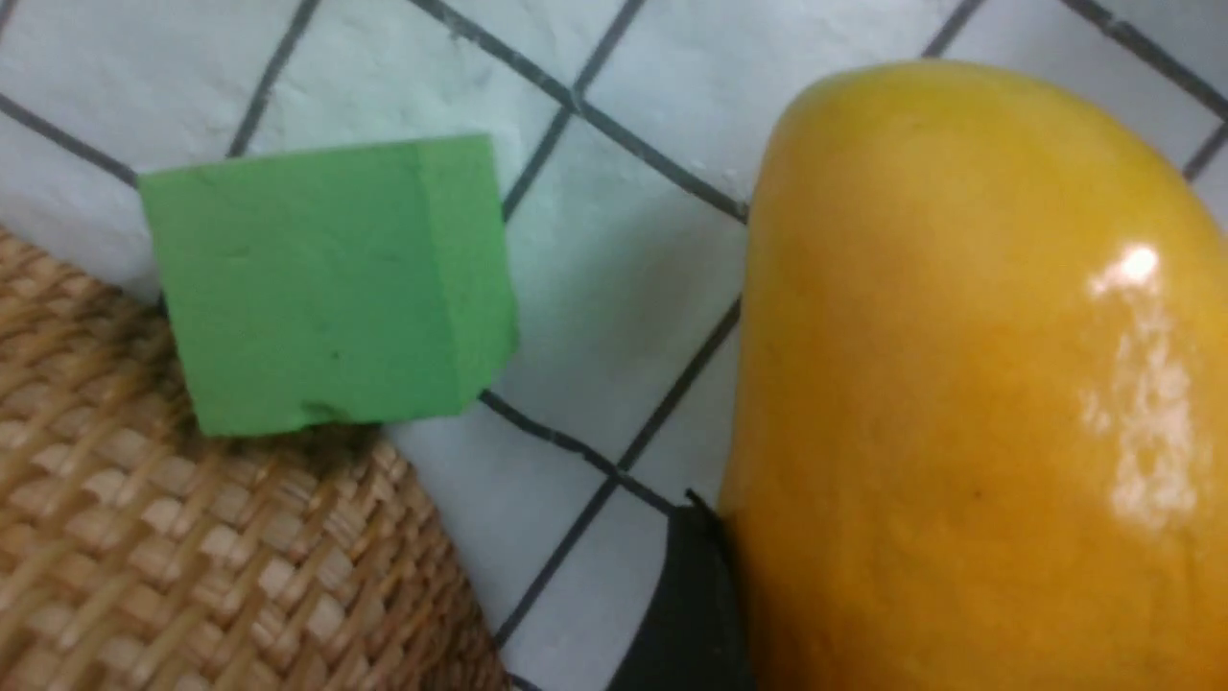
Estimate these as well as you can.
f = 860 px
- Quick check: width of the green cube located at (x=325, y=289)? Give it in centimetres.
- 3.2 centimetres
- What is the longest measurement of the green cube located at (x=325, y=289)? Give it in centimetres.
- 4.5 centimetres
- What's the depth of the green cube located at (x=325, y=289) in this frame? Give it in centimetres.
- 10.0 centimetres
